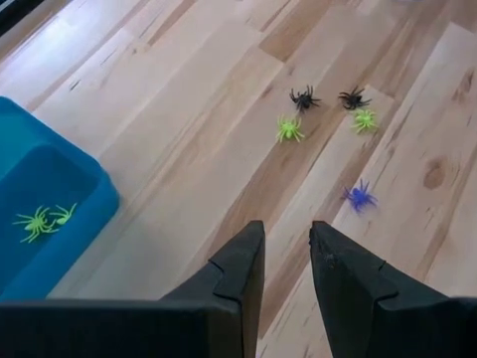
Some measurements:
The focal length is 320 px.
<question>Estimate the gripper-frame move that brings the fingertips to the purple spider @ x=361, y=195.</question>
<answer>right: 8.7 cm, down: 6.6 cm and forward: 19.7 cm</answer>
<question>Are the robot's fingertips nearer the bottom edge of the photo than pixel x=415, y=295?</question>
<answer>no</answer>
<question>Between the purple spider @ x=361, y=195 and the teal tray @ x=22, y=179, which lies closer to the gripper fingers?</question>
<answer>purple spider</answer>
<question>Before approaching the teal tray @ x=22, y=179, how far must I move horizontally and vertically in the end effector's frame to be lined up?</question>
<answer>left: 23.7 cm and down: 4.6 cm</answer>
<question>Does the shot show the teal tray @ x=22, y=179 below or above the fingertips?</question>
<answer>above</answer>
